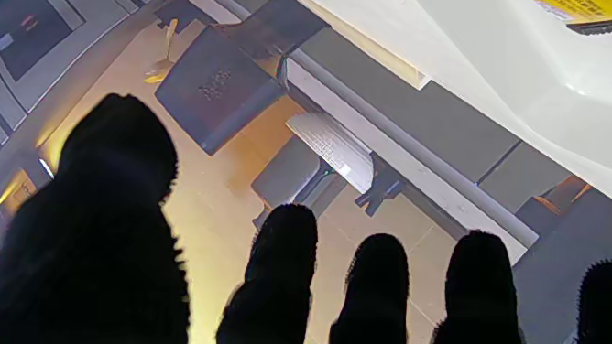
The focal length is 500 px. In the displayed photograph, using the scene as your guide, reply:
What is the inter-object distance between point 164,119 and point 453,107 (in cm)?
42.1

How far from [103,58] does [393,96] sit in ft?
1.70

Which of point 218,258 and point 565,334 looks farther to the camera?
point 218,258

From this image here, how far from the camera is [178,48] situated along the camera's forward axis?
783 millimetres

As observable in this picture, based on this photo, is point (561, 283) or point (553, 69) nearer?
point (553, 69)

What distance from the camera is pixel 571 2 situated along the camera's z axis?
201 millimetres

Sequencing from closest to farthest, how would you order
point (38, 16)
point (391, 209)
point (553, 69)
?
1. point (553, 69)
2. point (391, 209)
3. point (38, 16)

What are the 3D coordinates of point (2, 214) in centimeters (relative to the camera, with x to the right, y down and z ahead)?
(-48.1, 6.5, 83.9)

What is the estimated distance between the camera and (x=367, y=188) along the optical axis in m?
0.57

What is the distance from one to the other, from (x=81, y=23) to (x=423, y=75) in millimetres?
647

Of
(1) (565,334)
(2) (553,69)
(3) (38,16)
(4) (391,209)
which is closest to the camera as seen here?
(2) (553,69)

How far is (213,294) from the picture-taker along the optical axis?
24.51 inches

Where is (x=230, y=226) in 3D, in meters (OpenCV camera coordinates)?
(-0.092, 0.066, 0.640)

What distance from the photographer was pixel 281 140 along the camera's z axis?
2.124 feet

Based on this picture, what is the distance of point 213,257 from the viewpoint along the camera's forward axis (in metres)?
0.64

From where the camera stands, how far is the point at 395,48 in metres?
0.60

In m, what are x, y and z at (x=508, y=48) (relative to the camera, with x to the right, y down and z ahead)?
(0.129, -0.078, 0.304)

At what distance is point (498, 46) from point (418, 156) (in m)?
0.27

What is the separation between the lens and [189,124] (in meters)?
0.72

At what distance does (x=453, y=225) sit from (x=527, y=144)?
0.12 m

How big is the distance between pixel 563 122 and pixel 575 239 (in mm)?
206

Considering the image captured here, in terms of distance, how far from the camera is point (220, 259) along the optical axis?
2.069 ft

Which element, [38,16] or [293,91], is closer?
[293,91]
